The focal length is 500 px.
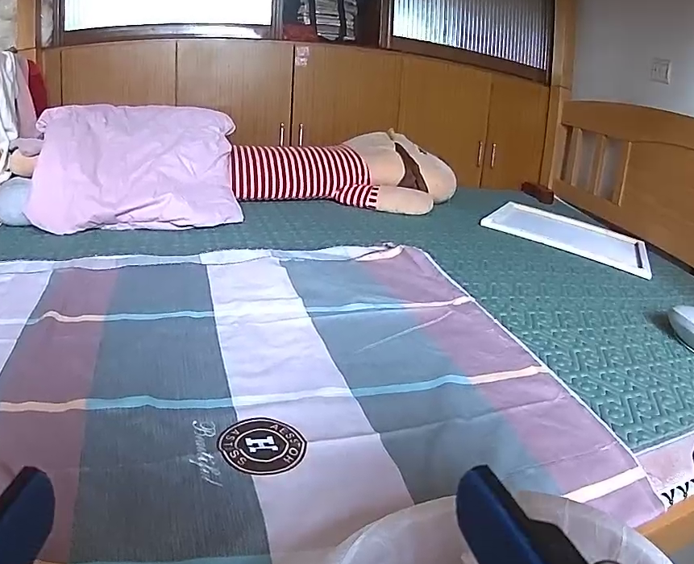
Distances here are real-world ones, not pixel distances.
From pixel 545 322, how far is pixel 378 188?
2.298ft

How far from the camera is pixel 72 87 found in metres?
1.370

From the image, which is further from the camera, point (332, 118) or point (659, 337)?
point (332, 118)

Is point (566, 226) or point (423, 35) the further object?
point (423, 35)

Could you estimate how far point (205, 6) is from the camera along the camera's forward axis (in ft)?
4.868

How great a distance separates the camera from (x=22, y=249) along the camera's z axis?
2.833 feet

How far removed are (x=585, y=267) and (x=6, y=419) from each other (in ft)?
3.983

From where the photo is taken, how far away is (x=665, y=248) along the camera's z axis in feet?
4.508

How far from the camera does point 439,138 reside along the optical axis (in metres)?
1.810

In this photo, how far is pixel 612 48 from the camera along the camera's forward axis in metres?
1.551

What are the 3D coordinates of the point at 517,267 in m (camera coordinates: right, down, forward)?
(0.381, -0.039, 1.057)

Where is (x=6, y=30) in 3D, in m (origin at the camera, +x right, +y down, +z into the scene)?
(-1.058, -0.885, 1.198)

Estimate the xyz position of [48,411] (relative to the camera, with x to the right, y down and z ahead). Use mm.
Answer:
(-305, 131, 432)

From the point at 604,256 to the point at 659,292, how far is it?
20.6cm

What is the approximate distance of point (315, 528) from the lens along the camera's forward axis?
0.359 meters

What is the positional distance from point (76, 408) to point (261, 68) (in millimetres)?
1393

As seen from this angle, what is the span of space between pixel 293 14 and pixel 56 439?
170.7 centimetres

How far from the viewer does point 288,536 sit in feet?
1.140

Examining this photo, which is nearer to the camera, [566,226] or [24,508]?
[24,508]

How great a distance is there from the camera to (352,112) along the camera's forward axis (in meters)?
1.685

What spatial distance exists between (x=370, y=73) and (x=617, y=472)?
152.8cm

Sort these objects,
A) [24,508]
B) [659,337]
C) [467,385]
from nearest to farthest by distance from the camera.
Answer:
[24,508], [467,385], [659,337]

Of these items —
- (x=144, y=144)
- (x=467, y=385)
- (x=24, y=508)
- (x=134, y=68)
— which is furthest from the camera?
(x=134, y=68)
